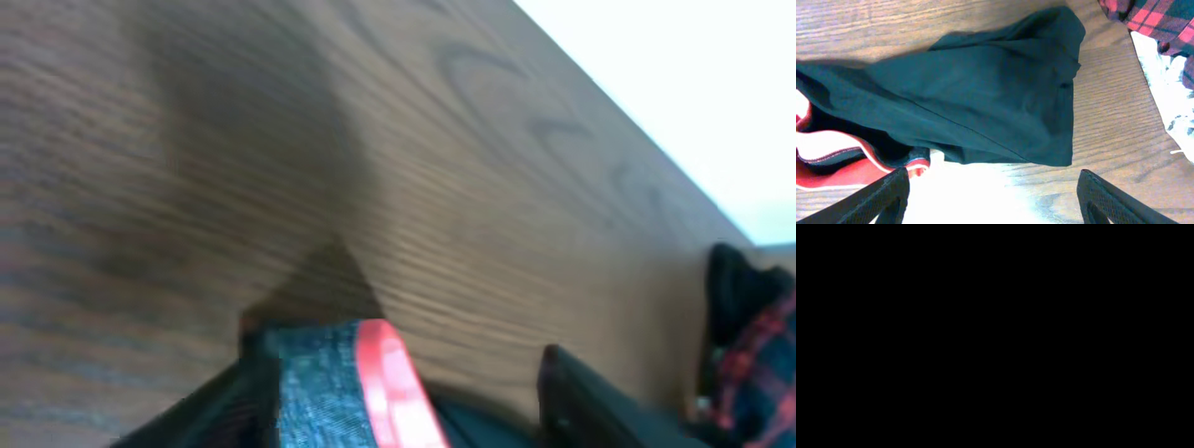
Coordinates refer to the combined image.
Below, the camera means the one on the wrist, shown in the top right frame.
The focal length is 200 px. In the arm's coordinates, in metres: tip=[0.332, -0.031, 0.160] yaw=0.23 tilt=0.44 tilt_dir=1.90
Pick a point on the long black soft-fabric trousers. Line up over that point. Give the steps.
Long black soft-fabric trousers: pixel (982, 93)
Where the gripper would land: (999, 142)
Gap right in the image ≈ -0.020 m
Gap up in the image ≈ 0.057 m
Image right, in the arm's axes = (cos(yaw), sin(yaw)) = (cos(0.23), sin(0.23)) = (0.974, 0.228)
Image up, in the arm's axes = (-sin(yaw), cos(yaw)) = (-0.228, 0.974)
Move = gap right · image right + gap up · image up = -0.020 · (0.974, 0.228) + 0.057 · (-0.228, 0.974) = (-0.032, 0.051) m
Goal = tip + move = (0.332, -0.031) + (-0.032, 0.051) = (0.300, 0.020) m
Distance to move = √((-0.032)² + 0.051²) = 0.060 m
Lined up to begin with (within 0.02 m)? 0.060 ≥ 0.02, so no
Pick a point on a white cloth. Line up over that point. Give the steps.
White cloth: pixel (1169, 99)
Where the gripper would land: (999, 142)
Gap right in the image ≈ 0.206 m
Gap up in the image ≈ 0.054 m
Image right, in the arm's axes = (cos(yaw), sin(yaw)) = (cos(0.23), sin(0.23)) = (0.974, 0.228)
Image up, in the arm's axes = (-sin(yaw), cos(yaw)) = (-0.228, 0.974)
Move = gap right · image right + gap up · image up = 0.206 · (0.974, 0.228) + 0.054 · (-0.228, 0.974) = (0.188, 0.100) m
Goal = tip + move = (0.332, -0.031) + (0.188, 0.100) = (0.520, 0.069) m
Distance to move = √(0.188² + 0.100²) = 0.213 m
Lined up to begin with (within 0.02 m)? 0.213 ≥ 0.02, so no
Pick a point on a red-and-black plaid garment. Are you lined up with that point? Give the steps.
Red-and-black plaid garment: pixel (1156, 18)
Where the gripper would land: (999, 142)
Gap right in the image ≈ 0.169 m
Gap up in the image ≈ 0.139 m
Image right, in the arm's axes = (cos(yaw), sin(yaw)) = (cos(0.23), sin(0.23)) = (0.974, 0.228)
Image up, in the arm's axes = (-sin(yaw), cos(yaw)) = (-0.228, 0.974)
Move = gap right · image right + gap up · image up = 0.169 · (0.974, 0.228) + 0.139 · (-0.228, 0.974) = (0.133, 0.174) m
Goal = tip + move = (0.332, -0.031) + (0.133, 0.174) = (0.465, 0.143) m
Distance to move = √(0.133² + 0.174²) = 0.219 m
Lined up (within 0.02 m)? 0.219 ≥ 0.02, so no
